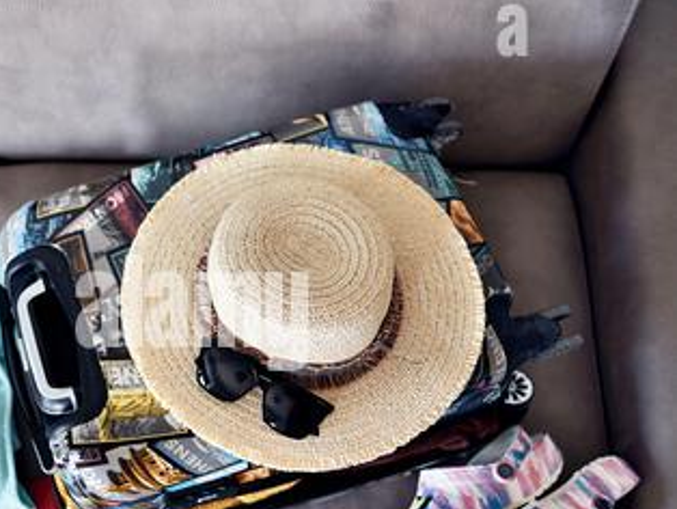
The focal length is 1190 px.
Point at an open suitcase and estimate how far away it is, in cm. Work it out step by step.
Location: (113, 397)
Edge pixels: (14, 389), (565, 311)
Apparent span = sqrt((565 - 14)**2 + (389 - 311)**2) = 556 px
Physical span ~ 53.9 cm
Distance = focal length * physical span / apparent span = 1190 * 53.9 / 556 = 115.4 cm
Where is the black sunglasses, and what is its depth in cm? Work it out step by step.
Location: (277, 391)
Edge pixels: (199, 356), (322, 421)
Apparent span = sqrt((322 - 199)**2 + (421 - 356)**2) = 139 px
Physical span ~ 12.1 cm
Distance = focal length * physical span / apparent span = 1190 * 12.1 / 139 = 103.6 cm
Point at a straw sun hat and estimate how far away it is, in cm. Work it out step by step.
Location: (307, 300)
Edge pixels: (130, 253), (479, 348)
Apparent span = sqrt((479 - 130)**2 + (348 - 253)**2) = 362 px
Physical span ~ 32.3 cm
Distance = focal length * physical span / apparent span = 1190 * 32.3 / 362 = 106.2 cm
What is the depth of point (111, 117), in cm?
130.1
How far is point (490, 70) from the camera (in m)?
1.245
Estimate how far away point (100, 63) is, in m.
1.238
